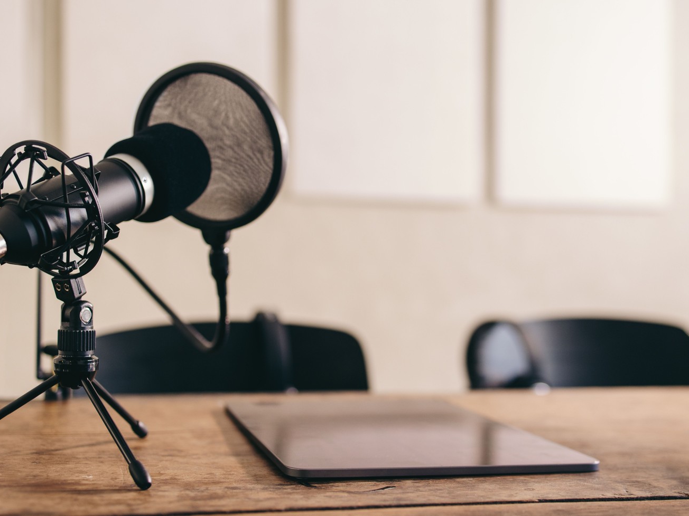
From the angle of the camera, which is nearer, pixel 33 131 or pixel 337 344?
pixel 337 344

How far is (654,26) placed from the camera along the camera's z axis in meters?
2.75

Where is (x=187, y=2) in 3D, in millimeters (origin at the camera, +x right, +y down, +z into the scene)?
(-509, -827, 2395)

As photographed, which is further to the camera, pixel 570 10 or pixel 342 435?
pixel 570 10

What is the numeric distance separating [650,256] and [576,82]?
71 cm

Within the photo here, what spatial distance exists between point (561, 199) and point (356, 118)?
81 cm

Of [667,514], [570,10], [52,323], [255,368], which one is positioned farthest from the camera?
[570,10]

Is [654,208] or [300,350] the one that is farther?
[654,208]

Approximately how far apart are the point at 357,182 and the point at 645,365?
112 cm

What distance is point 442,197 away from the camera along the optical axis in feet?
8.46

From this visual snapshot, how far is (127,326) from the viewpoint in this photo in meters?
2.39

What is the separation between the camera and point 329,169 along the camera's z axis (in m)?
2.49

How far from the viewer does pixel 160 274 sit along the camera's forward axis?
2428 millimetres

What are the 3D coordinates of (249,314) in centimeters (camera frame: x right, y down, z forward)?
(-31, 19, 244)

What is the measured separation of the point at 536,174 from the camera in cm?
265

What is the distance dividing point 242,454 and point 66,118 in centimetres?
190

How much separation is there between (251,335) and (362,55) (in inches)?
52.6

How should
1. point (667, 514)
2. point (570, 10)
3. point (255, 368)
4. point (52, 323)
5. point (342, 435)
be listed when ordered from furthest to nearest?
point (570, 10), point (52, 323), point (255, 368), point (342, 435), point (667, 514)

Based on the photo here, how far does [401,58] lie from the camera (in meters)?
2.53

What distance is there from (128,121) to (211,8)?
1.52 feet

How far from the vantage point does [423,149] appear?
100 inches

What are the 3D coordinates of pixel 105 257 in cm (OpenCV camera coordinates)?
(-73, 0, 226)

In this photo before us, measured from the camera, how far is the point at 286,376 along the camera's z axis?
1.47m
